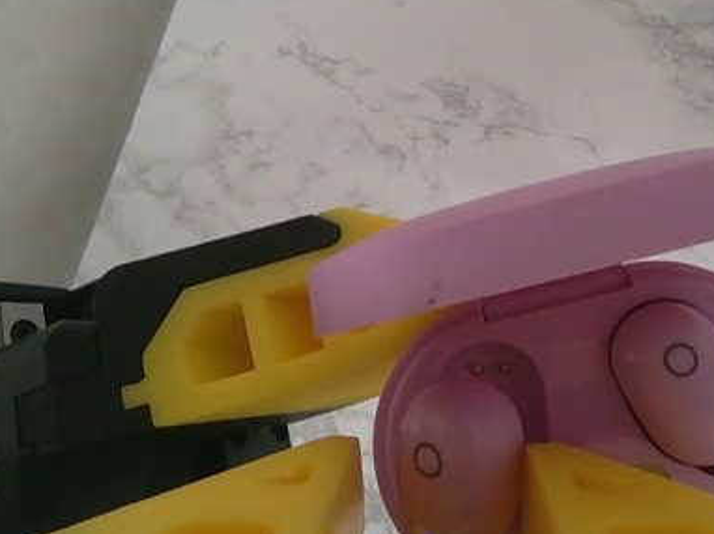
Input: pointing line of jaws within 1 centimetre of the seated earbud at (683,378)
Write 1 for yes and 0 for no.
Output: 0
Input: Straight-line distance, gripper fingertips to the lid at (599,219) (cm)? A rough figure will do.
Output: ~4 centimetres
